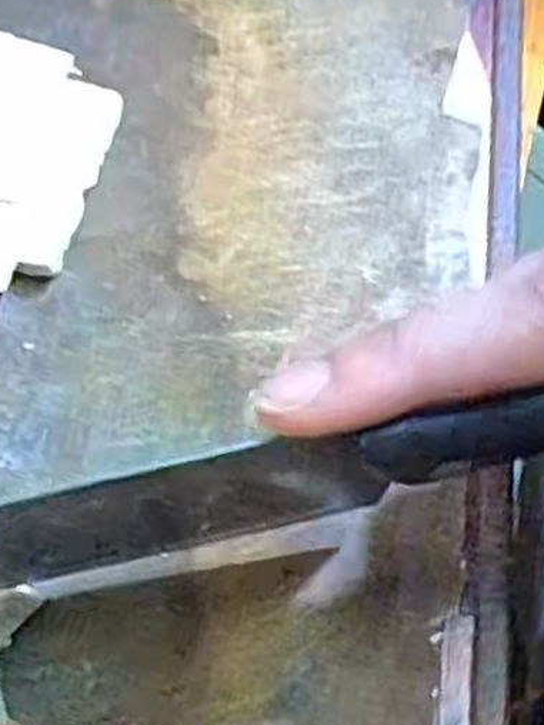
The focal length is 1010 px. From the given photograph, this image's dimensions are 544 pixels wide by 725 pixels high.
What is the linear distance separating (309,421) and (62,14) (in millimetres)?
169

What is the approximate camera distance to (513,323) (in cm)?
13.7

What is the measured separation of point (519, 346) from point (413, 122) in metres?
0.134

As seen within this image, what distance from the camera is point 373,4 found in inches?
10.73

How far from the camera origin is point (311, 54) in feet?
0.871

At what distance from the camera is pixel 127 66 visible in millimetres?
261

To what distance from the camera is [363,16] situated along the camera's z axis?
0.271 metres

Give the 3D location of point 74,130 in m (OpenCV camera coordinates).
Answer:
(-0.047, -0.055, 0.248)

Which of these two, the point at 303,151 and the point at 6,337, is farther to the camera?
the point at 303,151

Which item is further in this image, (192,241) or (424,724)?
(192,241)

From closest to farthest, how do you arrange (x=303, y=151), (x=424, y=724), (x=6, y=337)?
(x=424, y=724) < (x=6, y=337) < (x=303, y=151)

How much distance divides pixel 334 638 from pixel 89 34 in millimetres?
163

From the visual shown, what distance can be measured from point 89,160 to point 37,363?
0.173 ft

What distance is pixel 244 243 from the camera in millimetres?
242

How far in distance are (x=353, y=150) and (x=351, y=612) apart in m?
0.115

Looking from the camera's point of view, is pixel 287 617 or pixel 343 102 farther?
pixel 343 102

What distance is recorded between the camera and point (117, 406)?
0.734ft

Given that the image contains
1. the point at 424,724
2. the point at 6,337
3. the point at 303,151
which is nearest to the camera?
the point at 424,724

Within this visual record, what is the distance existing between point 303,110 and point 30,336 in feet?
0.294

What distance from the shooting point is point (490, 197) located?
9.88 inches

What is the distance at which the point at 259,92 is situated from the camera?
26.0 centimetres

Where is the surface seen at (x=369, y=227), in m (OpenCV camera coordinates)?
(0.023, -0.032, 0.245)

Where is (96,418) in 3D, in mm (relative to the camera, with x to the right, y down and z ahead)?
(-39, 13, 222)
